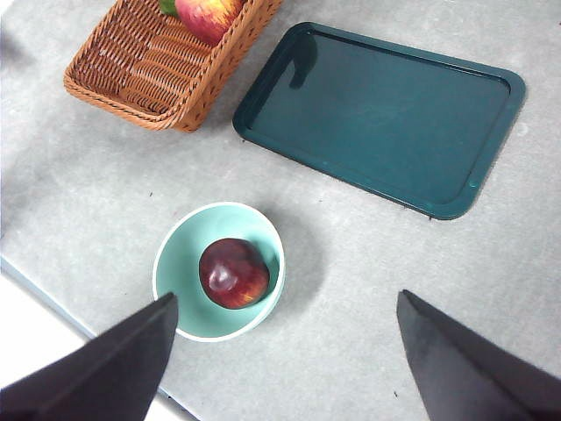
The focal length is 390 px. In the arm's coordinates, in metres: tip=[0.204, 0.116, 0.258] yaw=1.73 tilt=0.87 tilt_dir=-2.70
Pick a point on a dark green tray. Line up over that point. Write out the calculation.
Dark green tray: pixel (381, 115)
Where the gripper would land: (375, 365)
Error right in the image ≈ 0.029 m
Error up in the image ≈ 0.235 m
Image right, in the arm's axes = (cos(yaw), sin(yaw)) = (cos(1.73), sin(1.73)) = (-0.159, 0.987)
Image up, in the arm's axes = (-sin(yaw), cos(yaw)) = (-0.987, -0.159)
Move = error right × image right + error up × image up = 0.029 × (-0.159, 0.987) + 0.235 × (-0.987, -0.159) = (-0.237, -0.009) m
Target = tip + move = (0.204, 0.116) + (-0.237, -0.009) = (-0.033, 0.107) m
Length of the move = √((-0.237)² + (-0.009)²) = 0.237 m
Lined up before moving (within 0.02 m)? 0.237 ≥ 0.02, so no
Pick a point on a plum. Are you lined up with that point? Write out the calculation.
Plum: pixel (234, 273)
Where the gripper would land: (375, 365)
Error right in the image ≈ -0.103 m
Error up in the image ≈ 0.067 m
Image right, in the arm's axes = (cos(yaw), sin(yaw)) = (cos(1.73), sin(1.73)) = (-0.159, 0.987)
Image up, in the arm's axes = (-sin(yaw), cos(yaw)) = (-0.987, -0.159)
Move = error right × image right + error up × image up = -0.103 × (-0.159, 0.987) + 0.067 × (-0.987, -0.159) = (-0.050, -0.112) m
Target = tip + move = (0.204, 0.116) + (-0.050, -0.112) = (0.154, 0.004) m
Length of the move = √((-0.050)² + (-0.112)²) = 0.123 m
Lined up (within 0.02 m)? 0.123 ≥ 0.02, so no
